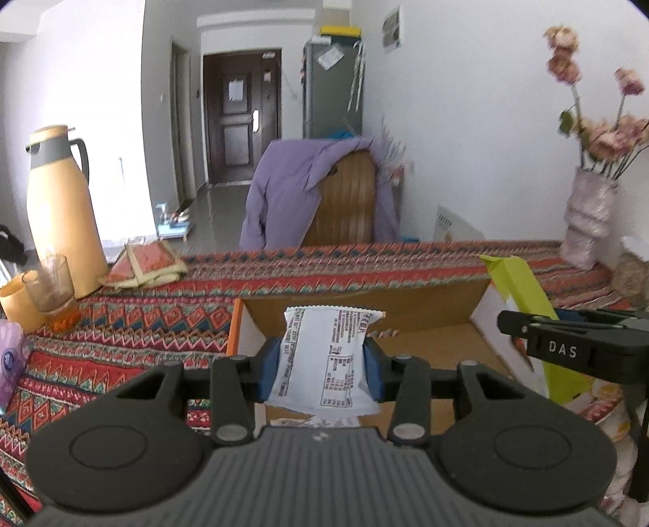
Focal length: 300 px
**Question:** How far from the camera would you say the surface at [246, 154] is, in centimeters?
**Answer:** 427.8 cm

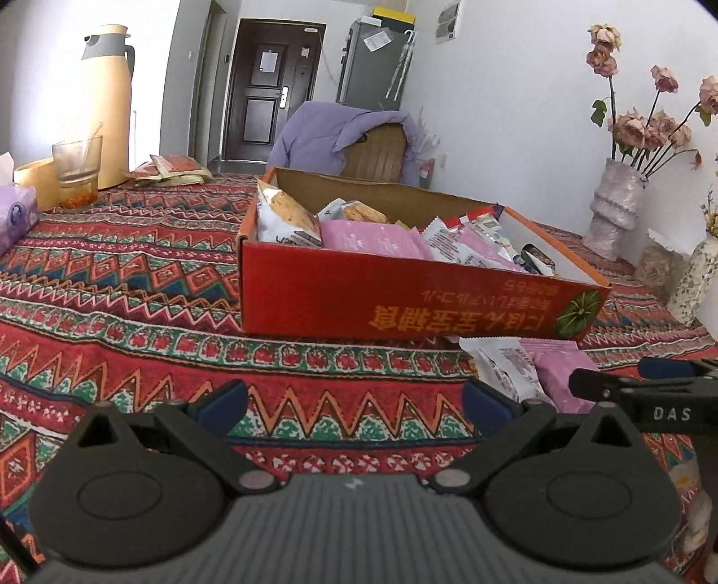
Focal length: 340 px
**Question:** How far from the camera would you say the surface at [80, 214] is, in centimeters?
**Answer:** 34.4 cm

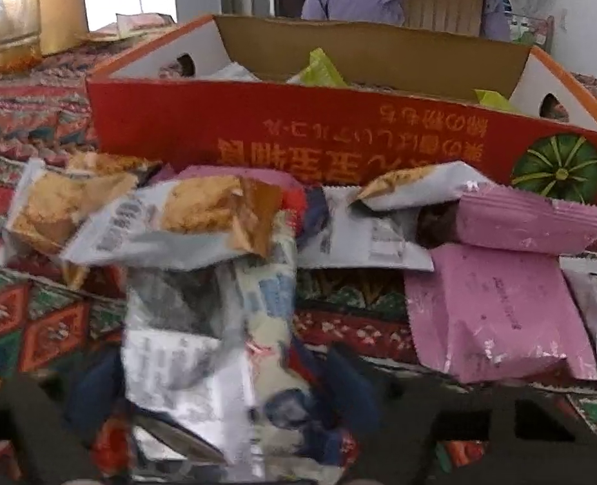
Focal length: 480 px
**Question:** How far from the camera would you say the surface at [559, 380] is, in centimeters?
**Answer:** 17.7 cm

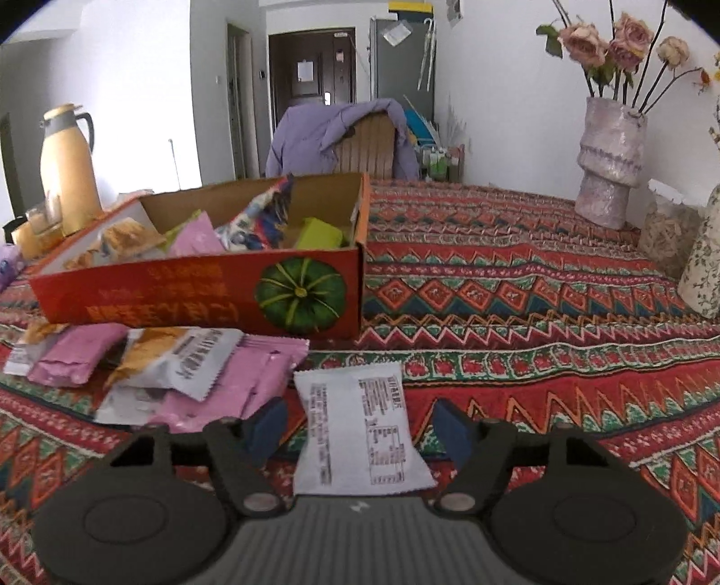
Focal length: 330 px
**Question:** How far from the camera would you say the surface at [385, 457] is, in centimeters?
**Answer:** 14.9 cm

